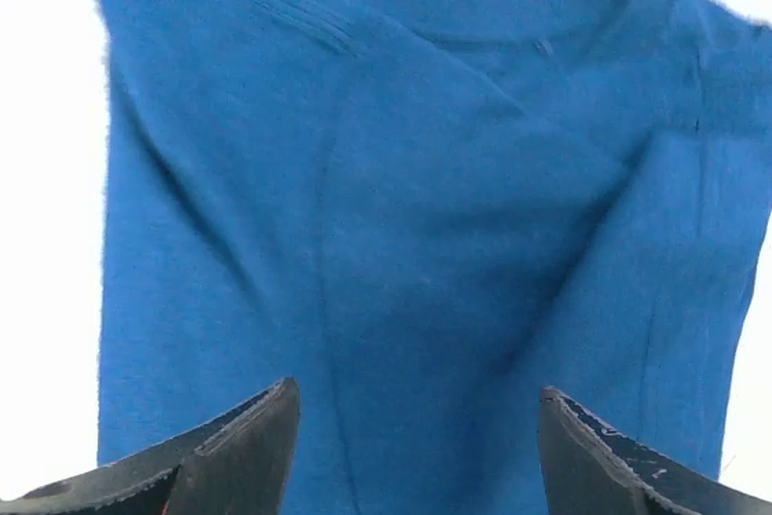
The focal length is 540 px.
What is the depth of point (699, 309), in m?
0.213
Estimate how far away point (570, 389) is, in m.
0.201
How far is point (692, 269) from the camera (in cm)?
20.9
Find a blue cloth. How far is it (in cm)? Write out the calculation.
Position in the image: (438, 209)
Edges: (102, 330), (739, 330)
Apparent span = 739 - 102 = 637 px
Real span: about 23.8 cm
Distance = focal length * real span / apparent span = 540 * 23.8 / 637 = 20.2 cm
